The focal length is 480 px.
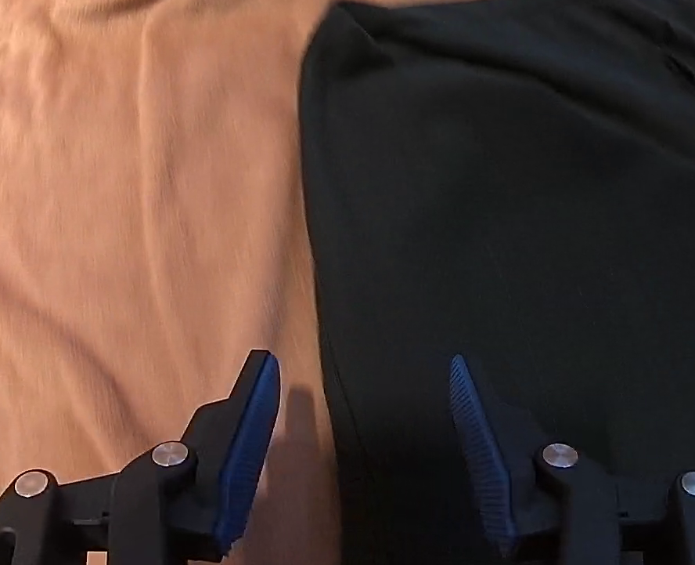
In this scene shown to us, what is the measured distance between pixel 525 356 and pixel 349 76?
0.390 ft

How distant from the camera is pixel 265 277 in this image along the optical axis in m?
0.154

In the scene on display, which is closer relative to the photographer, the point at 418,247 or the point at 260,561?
the point at 260,561

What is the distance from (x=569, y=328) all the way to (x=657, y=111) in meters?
0.124

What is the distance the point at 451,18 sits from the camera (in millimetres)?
181

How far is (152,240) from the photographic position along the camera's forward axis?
154 millimetres

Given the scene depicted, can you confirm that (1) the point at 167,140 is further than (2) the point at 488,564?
Yes

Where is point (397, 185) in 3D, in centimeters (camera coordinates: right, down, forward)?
(1.7, -3.2, 15.7)

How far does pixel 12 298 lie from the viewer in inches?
5.60

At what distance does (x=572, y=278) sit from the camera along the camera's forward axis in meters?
0.153

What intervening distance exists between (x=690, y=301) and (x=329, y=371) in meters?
0.143

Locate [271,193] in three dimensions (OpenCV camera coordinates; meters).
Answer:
(-0.026, -0.031, 0.162)

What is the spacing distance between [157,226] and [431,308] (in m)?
0.096

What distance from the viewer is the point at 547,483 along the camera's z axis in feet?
0.242

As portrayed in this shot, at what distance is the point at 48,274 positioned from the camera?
0.147 m

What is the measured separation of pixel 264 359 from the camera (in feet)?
0.375

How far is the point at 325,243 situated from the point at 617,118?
0.141 metres

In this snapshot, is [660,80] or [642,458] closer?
[642,458]

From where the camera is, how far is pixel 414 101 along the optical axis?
16.5cm

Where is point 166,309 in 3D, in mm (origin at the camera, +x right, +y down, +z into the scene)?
(-59, 10, 148)

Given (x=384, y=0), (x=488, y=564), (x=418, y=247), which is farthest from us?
(x=384, y=0)

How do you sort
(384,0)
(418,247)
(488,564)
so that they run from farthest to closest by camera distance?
(384,0), (418,247), (488,564)

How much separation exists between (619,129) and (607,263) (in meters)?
0.064
